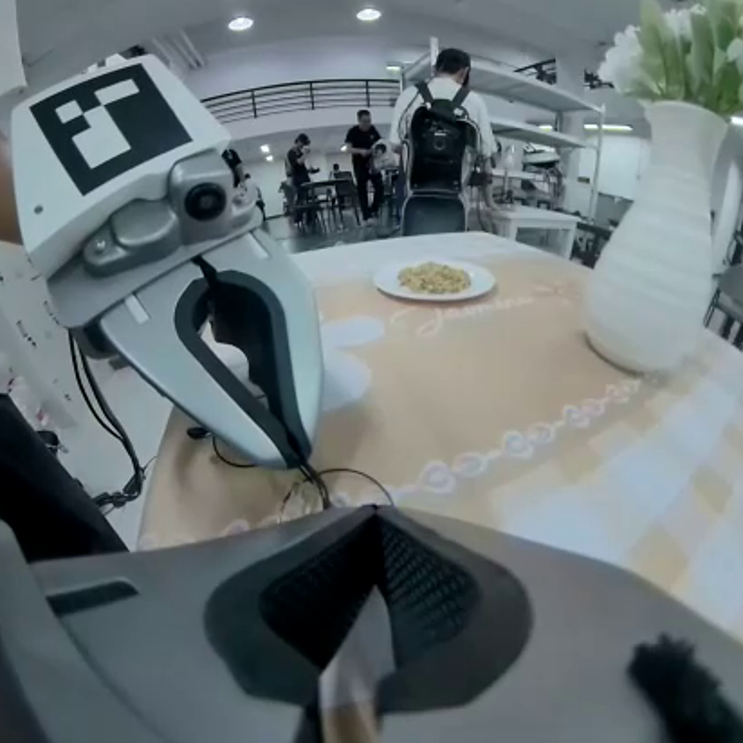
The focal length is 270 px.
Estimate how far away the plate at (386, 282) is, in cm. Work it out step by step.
Actual span ≈ 15.5 cm
Edge pixels: (374, 279), (495, 279)
Apparent span = 495 - 374 = 121 px
Depth = focal length · actual span / apparent span = 270 · 15.5 / 121 = 34.6 cm
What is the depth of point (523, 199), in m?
2.251
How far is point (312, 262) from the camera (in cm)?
46.5
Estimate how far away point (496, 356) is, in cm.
20.8
